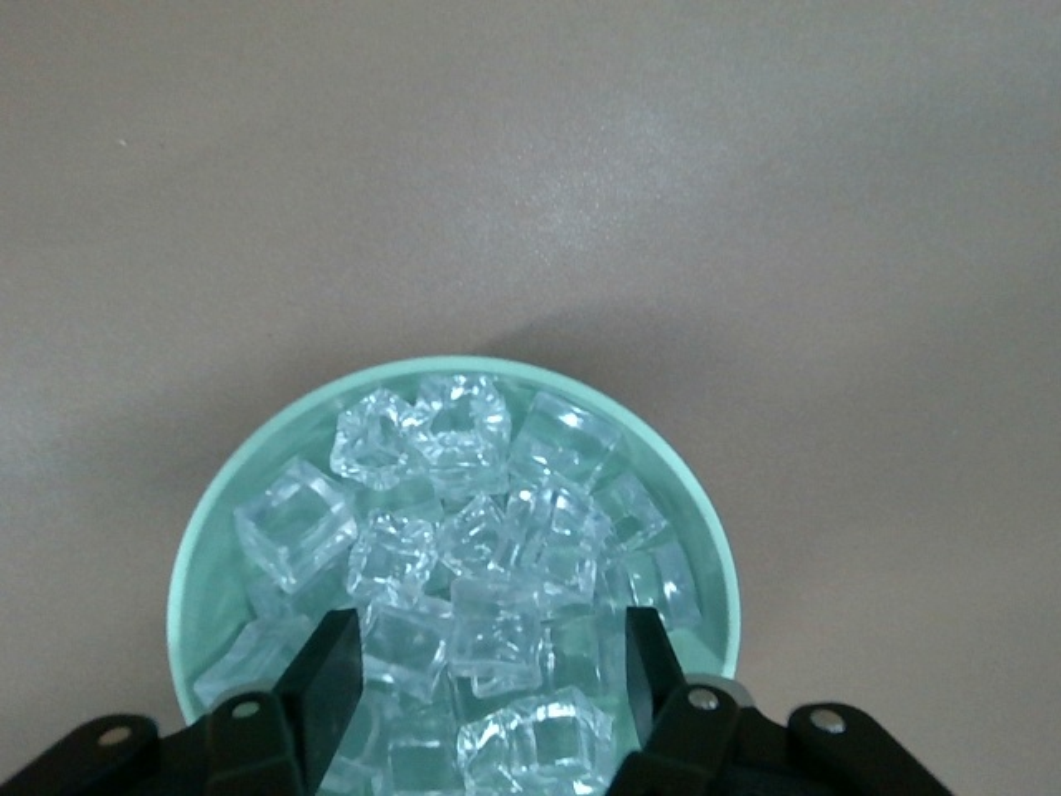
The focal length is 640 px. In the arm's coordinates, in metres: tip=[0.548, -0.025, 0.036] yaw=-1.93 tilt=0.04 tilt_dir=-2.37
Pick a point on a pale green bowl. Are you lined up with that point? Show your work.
Pale green bowl: at (209, 556)
Where the gripper would land: (492, 619)
Offset right in the image ≈ -0.068 m
Offset up in the image ≈ 0.024 m
Image right, in the arm's axes = (cos(yaw), sin(yaw)) = (cos(-1.93), sin(-1.93)) = (-0.352, -0.936)
Image up, in the arm's axes = (-sin(yaw), cos(yaw)) = (0.936, -0.352)
Move = offset right × image right + offset up × image up = -0.068 × (-0.352, -0.936) + 0.024 × (0.936, -0.352) = (0.046, 0.055) m
Target = tip + move = (0.548, -0.025) + (0.046, 0.055) = (0.594, 0.030) m
Length of the move = √(0.046² + 0.055²) = 0.072 m
Lined up (within 0.02 m)? 0.072 ≥ 0.02, so no
